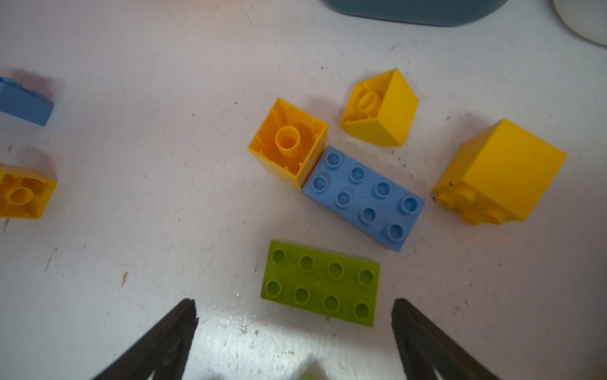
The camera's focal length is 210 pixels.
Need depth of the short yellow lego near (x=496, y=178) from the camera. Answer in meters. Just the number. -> 0.105
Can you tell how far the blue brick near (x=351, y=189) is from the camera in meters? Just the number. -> 0.126
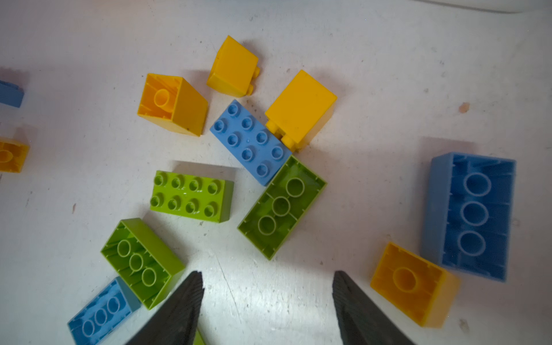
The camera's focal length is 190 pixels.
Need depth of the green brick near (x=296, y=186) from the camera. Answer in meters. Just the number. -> 0.141
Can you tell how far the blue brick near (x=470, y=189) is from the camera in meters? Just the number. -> 0.117
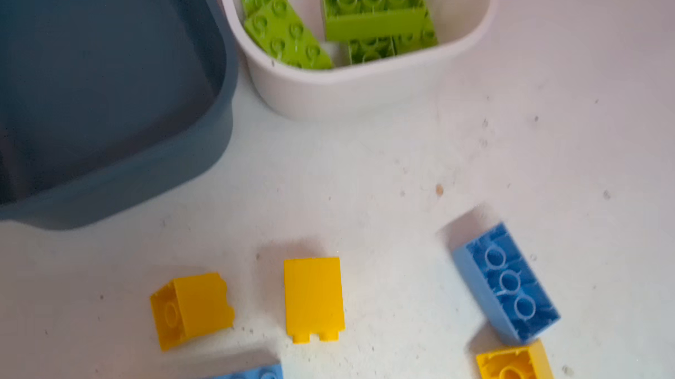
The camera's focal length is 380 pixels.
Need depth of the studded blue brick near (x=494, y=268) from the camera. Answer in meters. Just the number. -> 0.229
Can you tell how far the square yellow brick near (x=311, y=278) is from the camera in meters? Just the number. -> 0.208
